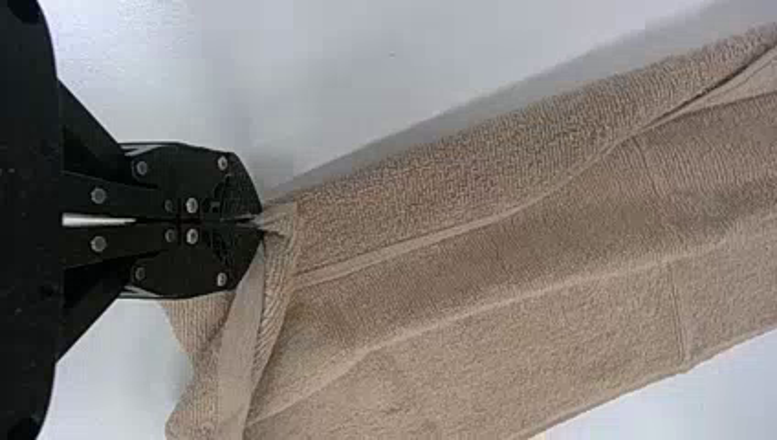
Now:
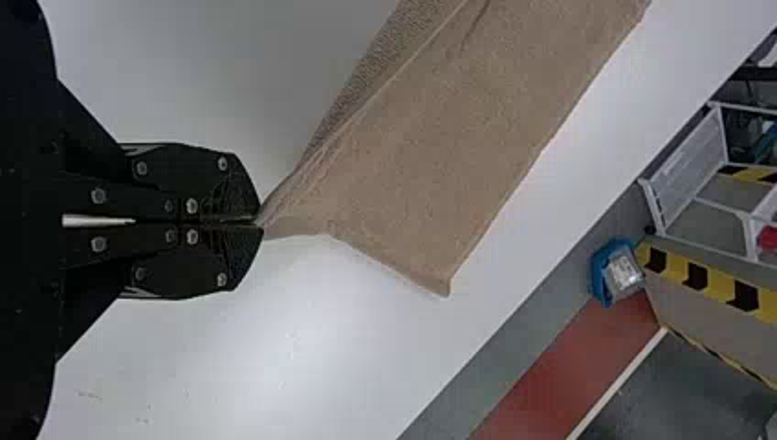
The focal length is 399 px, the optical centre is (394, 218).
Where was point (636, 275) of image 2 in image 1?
out of view
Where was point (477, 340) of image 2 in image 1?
out of view
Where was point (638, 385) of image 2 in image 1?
out of view
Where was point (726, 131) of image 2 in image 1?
out of view
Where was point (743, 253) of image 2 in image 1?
out of view
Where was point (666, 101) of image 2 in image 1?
out of view
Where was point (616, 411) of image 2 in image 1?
out of view
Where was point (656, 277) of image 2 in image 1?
out of view
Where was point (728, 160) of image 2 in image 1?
out of view
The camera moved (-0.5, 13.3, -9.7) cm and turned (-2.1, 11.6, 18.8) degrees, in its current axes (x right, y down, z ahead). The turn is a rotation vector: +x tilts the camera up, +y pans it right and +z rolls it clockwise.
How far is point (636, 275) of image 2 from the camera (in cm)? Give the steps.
Match in image 1: out of view, so can't triangulate
Depth ~ 190.8 cm
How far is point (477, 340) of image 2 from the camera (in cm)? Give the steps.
Match in image 1: out of view, so can't triangulate
Depth ~ 49.7 cm
